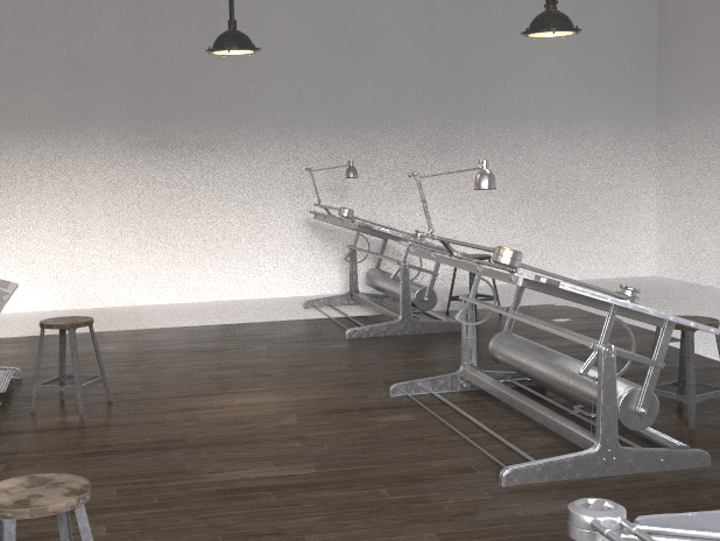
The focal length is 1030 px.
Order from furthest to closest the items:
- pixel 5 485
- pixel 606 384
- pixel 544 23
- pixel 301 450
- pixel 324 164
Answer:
pixel 324 164 → pixel 544 23 → pixel 301 450 → pixel 606 384 → pixel 5 485

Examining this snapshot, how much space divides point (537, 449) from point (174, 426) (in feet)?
6.33

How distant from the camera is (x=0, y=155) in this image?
978 cm

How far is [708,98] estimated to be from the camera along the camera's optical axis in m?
10.5

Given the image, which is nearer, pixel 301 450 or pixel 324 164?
pixel 301 450

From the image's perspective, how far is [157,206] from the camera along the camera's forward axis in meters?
10.2

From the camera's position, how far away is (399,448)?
5036 mm

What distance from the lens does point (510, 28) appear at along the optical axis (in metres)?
10.9

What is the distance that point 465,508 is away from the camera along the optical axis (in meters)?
4.17

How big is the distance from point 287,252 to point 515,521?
22.3 ft

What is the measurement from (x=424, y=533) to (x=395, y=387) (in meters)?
2.25

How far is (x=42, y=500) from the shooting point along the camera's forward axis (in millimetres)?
2752

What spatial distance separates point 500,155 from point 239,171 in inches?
110

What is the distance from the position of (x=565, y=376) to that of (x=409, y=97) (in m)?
6.04

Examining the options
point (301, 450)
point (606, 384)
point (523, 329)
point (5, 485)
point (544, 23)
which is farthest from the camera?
point (523, 329)

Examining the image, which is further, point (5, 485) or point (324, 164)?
point (324, 164)

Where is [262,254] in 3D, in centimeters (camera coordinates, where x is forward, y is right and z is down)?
(1051, -100, -16)

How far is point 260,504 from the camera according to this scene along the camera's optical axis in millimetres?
4246

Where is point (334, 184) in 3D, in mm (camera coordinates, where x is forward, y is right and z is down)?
(10624, -261, -880)

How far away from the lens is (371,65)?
10593 millimetres

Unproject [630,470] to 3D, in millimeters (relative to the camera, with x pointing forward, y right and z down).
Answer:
(4575, 1180, 874)

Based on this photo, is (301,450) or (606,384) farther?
(301,450)

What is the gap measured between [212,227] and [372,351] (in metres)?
3.39
